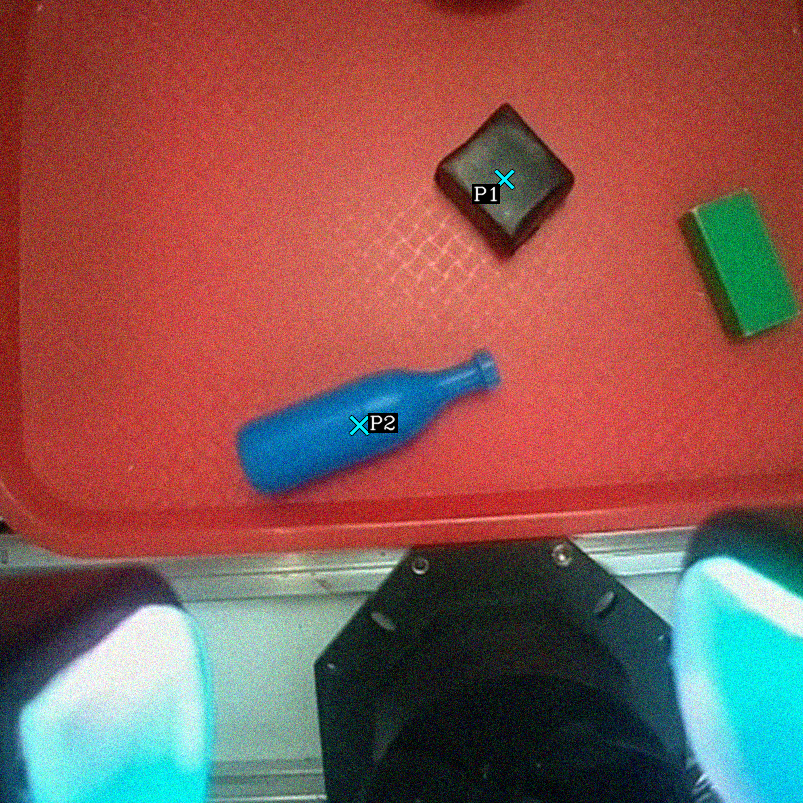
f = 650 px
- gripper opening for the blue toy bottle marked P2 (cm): 3.4
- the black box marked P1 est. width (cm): 4.8
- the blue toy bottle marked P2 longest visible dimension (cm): 11.7
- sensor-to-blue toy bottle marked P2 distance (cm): 27.1
